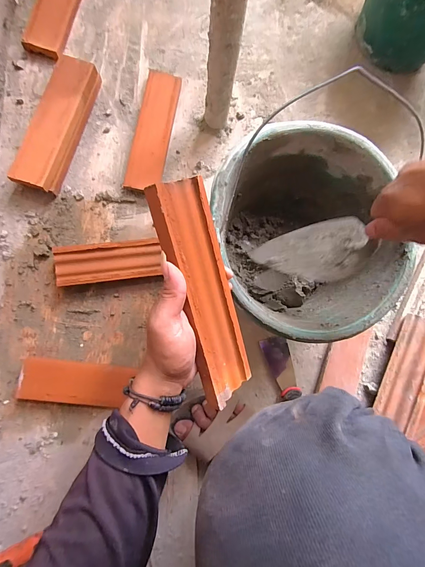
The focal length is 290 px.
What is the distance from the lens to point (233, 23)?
13.52 inches

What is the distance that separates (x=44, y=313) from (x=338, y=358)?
1.606 ft

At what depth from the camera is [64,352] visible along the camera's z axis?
18.26 inches

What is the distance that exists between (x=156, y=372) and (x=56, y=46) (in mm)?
586

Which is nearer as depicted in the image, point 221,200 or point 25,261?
point 221,200

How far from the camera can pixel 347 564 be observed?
90 mm

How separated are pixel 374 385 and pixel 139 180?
53.6cm

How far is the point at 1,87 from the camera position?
498 mm

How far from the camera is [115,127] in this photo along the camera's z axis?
1.685ft

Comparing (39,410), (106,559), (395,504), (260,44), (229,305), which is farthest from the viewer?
(260,44)

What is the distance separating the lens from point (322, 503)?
104 mm

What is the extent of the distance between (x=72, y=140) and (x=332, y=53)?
0.54 metres

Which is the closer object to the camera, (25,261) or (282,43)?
(25,261)

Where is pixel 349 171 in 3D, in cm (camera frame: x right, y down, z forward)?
(19.1, -15.7, 40.4)

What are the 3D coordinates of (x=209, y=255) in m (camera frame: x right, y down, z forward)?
(-0.003, -0.028, 0.294)

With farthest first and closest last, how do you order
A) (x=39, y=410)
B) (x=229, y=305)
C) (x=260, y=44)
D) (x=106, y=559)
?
(x=260, y=44) > (x=39, y=410) > (x=229, y=305) > (x=106, y=559)

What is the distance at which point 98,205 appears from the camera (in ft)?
1.62

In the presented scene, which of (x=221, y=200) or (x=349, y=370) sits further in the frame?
(x=349, y=370)

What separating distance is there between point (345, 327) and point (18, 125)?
0.60m

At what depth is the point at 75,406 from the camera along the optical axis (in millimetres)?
459

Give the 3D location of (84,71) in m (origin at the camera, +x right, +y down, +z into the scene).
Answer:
(-0.207, -0.343, 0.470)

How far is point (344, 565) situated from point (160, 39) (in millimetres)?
724

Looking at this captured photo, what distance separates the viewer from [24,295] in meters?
0.46
